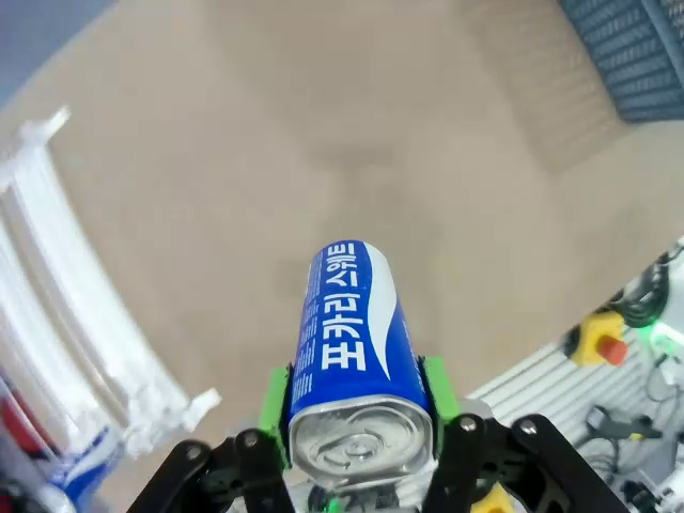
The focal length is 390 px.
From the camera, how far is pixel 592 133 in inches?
14.19

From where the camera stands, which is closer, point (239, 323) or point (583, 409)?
point (239, 323)

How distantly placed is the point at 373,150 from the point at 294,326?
7.47 inches

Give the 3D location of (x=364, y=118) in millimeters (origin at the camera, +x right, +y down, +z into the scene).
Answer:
(21, -138, 354)

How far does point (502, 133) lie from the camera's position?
35.9 cm

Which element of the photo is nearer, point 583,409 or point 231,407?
point 231,407

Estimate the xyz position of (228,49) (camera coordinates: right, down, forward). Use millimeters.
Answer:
(-115, -214, 337)

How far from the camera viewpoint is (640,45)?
237 millimetres

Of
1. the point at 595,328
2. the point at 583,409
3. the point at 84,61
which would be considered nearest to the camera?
the point at 84,61

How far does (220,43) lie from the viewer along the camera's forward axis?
336 mm

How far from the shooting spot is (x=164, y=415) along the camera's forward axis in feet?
1.251

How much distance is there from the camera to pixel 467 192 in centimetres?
36.8

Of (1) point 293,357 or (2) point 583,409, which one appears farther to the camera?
(2) point 583,409

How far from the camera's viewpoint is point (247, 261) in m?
0.372

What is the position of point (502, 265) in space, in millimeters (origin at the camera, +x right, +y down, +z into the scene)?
(166, 3, 381)

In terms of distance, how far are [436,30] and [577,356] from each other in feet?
1.608

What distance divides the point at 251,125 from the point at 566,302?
15.28 inches

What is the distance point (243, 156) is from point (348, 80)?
0.126 meters

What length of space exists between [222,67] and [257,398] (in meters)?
0.346

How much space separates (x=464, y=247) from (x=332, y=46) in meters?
0.240

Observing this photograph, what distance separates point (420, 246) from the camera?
375mm

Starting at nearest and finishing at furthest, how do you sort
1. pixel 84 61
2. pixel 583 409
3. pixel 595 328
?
1. pixel 84 61
2. pixel 595 328
3. pixel 583 409

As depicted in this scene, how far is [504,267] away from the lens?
381 mm
